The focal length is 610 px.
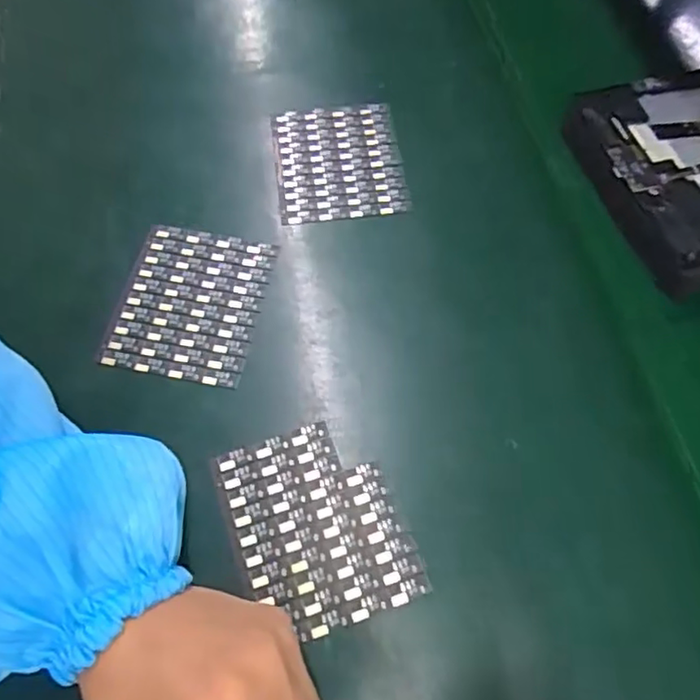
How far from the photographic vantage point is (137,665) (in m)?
0.227

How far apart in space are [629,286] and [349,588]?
23.4cm

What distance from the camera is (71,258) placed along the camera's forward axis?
37.4 cm

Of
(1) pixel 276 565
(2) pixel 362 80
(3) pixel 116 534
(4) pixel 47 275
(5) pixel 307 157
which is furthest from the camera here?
(2) pixel 362 80

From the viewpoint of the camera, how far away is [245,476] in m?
0.314

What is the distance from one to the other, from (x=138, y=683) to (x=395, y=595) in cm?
11.9

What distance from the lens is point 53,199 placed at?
39.9 cm

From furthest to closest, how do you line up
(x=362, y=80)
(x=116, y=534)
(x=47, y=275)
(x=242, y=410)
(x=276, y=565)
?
(x=362, y=80) → (x=47, y=275) → (x=242, y=410) → (x=276, y=565) → (x=116, y=534)

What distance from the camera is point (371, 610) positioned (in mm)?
287

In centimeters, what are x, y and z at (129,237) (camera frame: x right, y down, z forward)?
(-13.8, -7.0, 38.0)

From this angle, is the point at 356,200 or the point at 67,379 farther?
the point at 356,200

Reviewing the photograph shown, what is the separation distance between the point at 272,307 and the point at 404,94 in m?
0.198

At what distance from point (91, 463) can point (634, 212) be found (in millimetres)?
335

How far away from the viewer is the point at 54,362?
0.336 metres

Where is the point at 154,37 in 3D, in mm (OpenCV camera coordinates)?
(-156, -249, 486)

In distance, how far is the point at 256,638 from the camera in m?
0.235

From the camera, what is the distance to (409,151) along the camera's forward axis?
1.344 feet

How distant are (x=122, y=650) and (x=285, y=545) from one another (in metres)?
0.088

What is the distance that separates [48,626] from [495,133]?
378mm

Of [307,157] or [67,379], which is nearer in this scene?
[67,379]

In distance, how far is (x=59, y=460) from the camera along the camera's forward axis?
0.848 ft

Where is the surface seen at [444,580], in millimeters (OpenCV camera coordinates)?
(51, 124, 327)

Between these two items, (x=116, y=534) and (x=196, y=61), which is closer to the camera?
(x=116, y=534)
